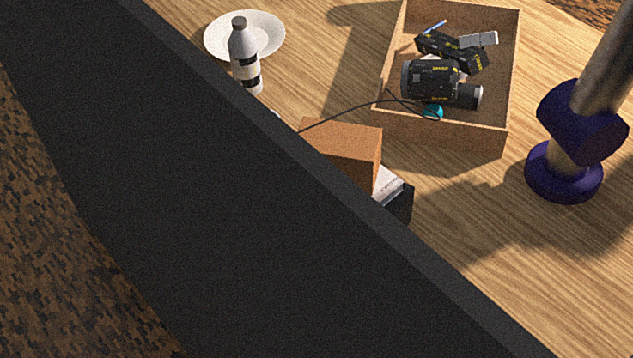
From the lens, the bottle @ [245, 56] is about 1.36 m away.
The 3D distance between the jar @ [429, 80] and the plate @ [258, 25] comes to 0.50 m.
For the box @ [452, 51] versus the plate @ [258, 25], closer to the camera is the box.
From the viewpoint of this photo, the jar @ [429, 80] is 1.29 m away.
The estimated distance from the bottle @ [245, 56] to the box @ [452, 51] is 0.42 m.
Seen from the camera, of the surface at [532, 80] and the surface at [368, 180] the further one is the surface at [532, 80].
The Euclidean distance from the surface at [40, 56] to the surface at [532, 80] measures 0.98 m.
